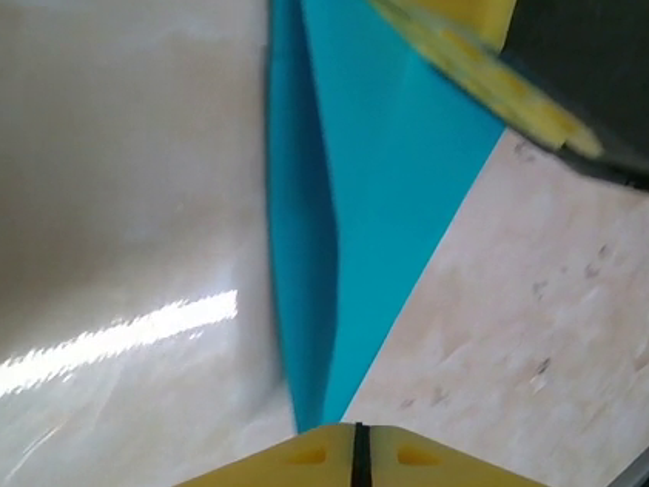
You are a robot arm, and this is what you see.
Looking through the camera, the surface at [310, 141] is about 133 mm away.
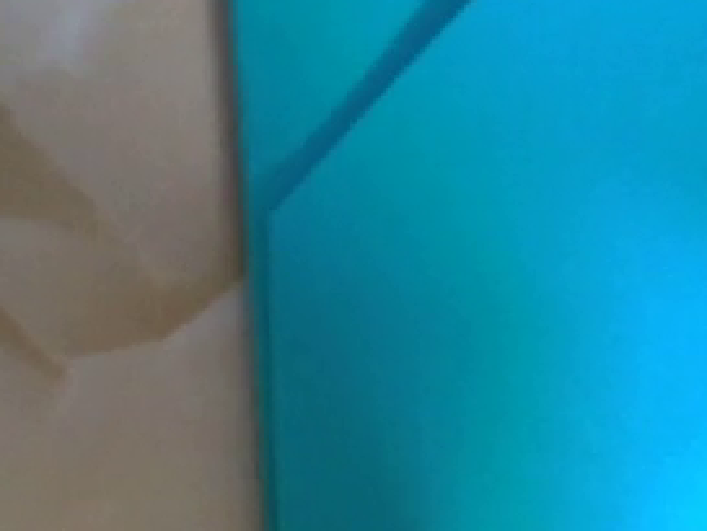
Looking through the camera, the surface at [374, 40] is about 76 mm away.
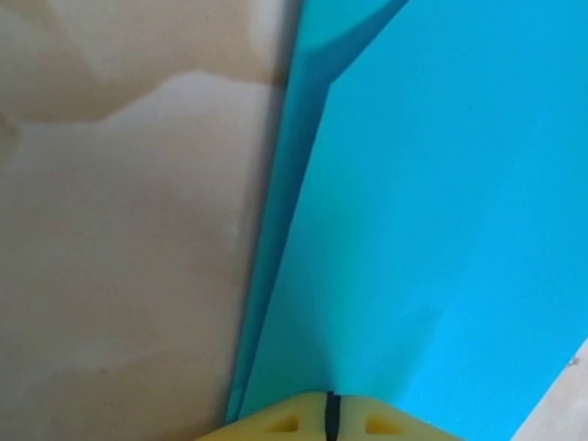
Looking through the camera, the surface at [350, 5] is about 73 mm away.
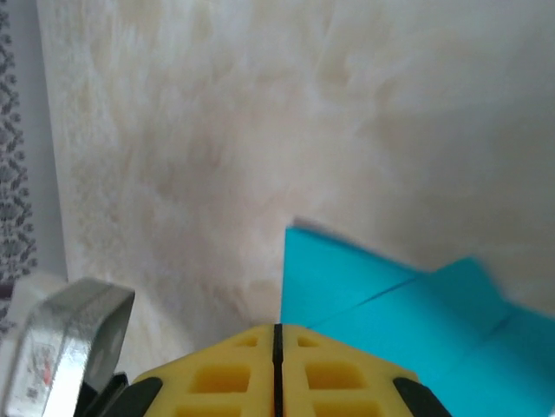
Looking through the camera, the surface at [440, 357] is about 100 mm away.
